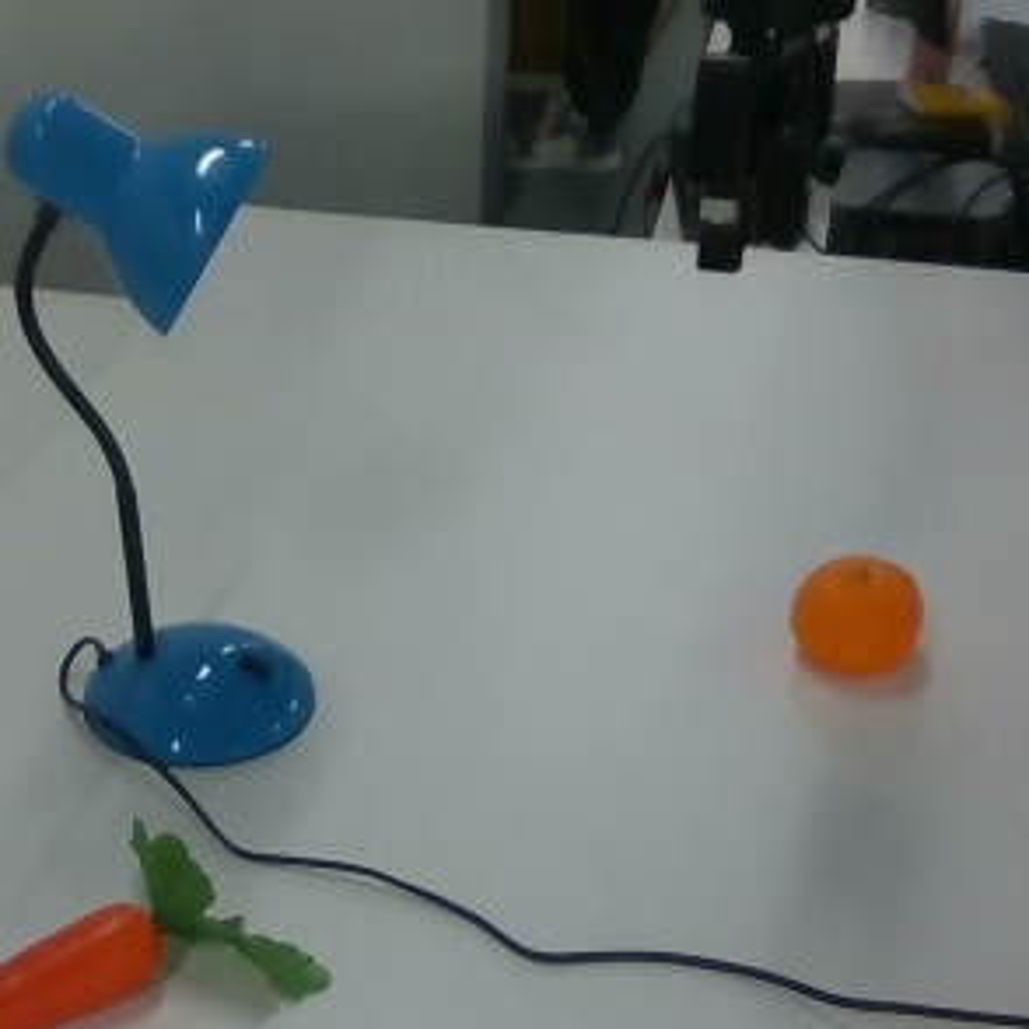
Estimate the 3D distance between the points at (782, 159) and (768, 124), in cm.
8.7
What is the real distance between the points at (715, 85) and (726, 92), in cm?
0.6
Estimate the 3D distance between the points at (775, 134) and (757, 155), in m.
0.013
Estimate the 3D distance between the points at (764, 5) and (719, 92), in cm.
4.9
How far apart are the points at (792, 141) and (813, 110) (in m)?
0.034
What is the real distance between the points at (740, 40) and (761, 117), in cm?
3.9
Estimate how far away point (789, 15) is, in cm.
100.6
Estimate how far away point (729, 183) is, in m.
1.010
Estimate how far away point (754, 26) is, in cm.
101.1
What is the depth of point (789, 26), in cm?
100.8
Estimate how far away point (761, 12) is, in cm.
100.8
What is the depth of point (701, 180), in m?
1.017
